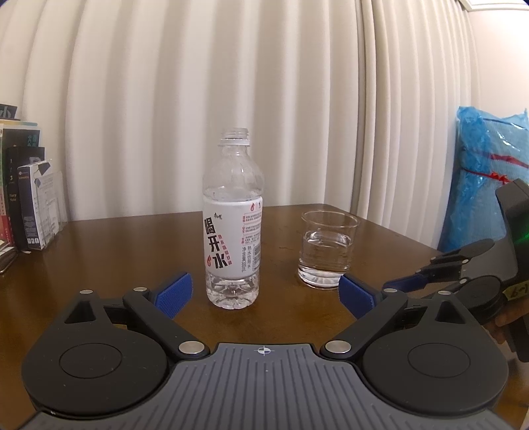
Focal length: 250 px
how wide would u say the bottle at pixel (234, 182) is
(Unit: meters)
0.055 meters

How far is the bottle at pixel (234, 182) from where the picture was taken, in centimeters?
22.4 centimeters

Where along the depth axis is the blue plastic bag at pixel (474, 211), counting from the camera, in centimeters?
89.6 centimeters

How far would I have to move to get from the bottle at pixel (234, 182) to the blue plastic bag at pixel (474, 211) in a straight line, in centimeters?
125.3 centimeters

